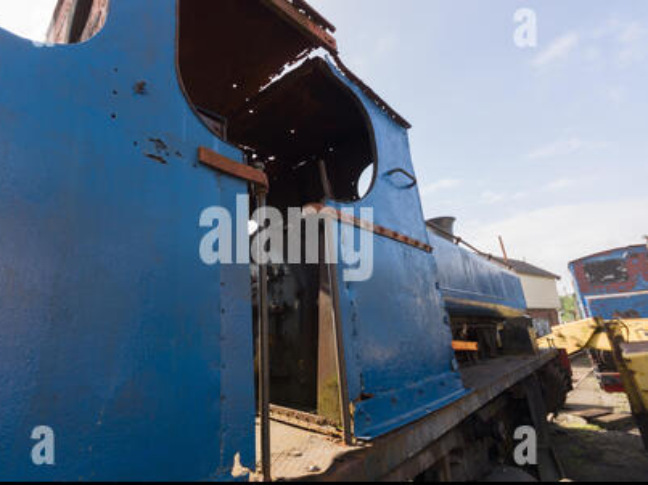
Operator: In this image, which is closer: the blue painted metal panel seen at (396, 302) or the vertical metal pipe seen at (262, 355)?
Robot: The vertical metal pipe
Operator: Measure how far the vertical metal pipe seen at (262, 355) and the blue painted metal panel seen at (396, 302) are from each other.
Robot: 1.01 meters
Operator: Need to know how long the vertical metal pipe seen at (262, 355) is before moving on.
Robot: 0.97 meters
